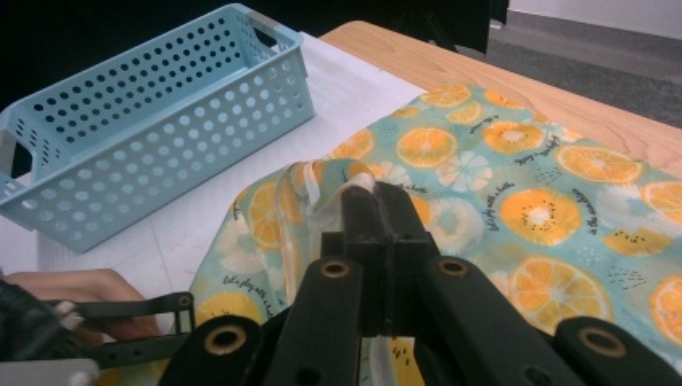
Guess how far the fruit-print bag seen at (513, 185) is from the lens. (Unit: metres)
0.254 m

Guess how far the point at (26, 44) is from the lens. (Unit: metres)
0.750 m

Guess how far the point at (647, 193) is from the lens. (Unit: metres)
0.221 m

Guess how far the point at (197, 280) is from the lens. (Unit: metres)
0.242 m

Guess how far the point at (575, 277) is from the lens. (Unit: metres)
0.203 m

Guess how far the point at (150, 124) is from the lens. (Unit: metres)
0.285 m

